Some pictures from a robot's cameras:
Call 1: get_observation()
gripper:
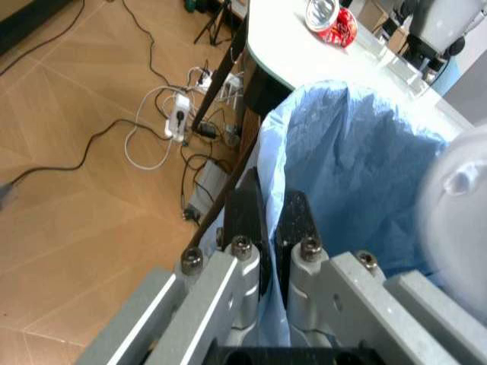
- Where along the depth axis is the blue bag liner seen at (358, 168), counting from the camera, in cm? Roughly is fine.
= 18
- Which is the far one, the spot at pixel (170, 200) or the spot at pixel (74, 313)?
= spot at pixel (170, 200)
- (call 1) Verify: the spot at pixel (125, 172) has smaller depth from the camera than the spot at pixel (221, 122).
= Yes
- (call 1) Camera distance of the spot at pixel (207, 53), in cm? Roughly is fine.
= 181
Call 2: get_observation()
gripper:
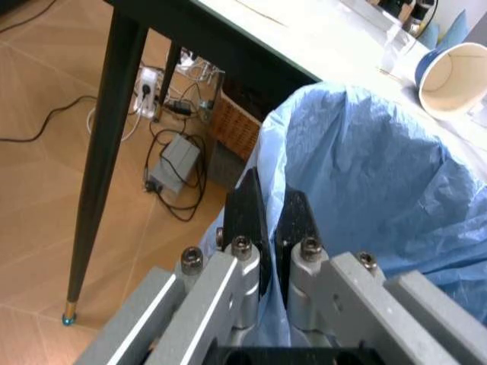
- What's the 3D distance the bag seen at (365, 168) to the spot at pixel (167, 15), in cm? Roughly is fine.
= 22
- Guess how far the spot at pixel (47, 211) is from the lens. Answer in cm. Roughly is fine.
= 81
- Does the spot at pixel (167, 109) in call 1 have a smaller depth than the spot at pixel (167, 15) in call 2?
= No
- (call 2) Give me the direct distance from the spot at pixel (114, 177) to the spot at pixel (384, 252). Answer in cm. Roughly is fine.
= 99
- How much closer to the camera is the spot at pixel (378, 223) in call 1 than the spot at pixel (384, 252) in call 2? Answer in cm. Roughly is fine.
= 3
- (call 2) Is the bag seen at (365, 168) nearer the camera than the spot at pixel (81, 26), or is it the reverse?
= bag seen at (365, 168)
